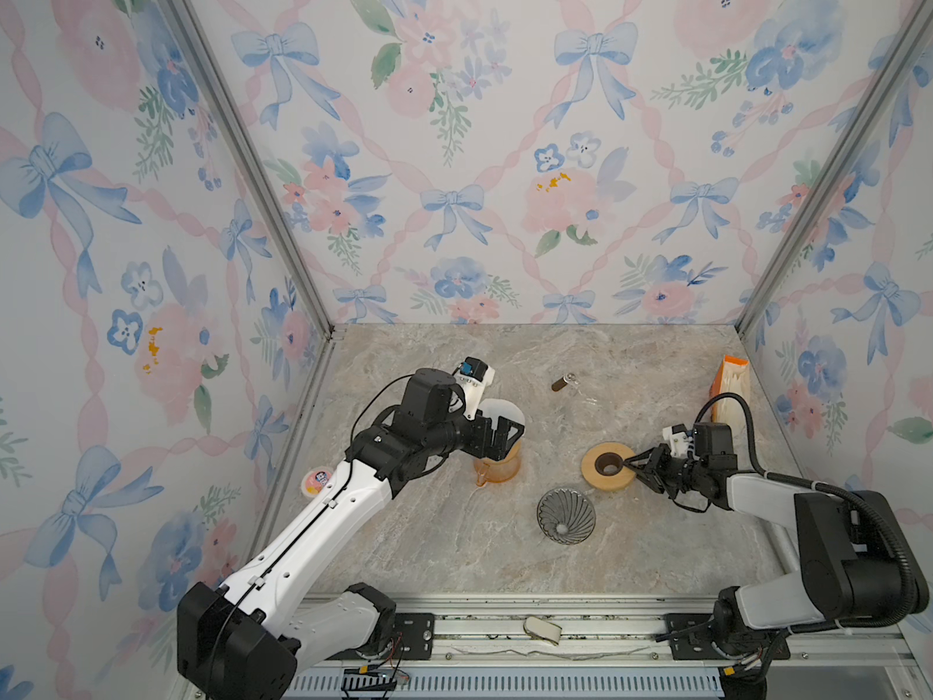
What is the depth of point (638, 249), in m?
1.08
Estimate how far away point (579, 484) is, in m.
0.94
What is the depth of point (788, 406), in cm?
107.9
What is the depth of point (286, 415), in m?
1.06
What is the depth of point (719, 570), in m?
0.83
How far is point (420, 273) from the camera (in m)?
1.14
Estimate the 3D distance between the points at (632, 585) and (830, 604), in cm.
40.8
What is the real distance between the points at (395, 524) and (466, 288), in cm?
61.7
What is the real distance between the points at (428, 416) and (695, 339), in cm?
90.7
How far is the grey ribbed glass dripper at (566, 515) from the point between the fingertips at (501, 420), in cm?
25.2
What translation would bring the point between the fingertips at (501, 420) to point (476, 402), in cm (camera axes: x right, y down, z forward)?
-3.7, -3.8, -9.3
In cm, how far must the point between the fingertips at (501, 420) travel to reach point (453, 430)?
14.2
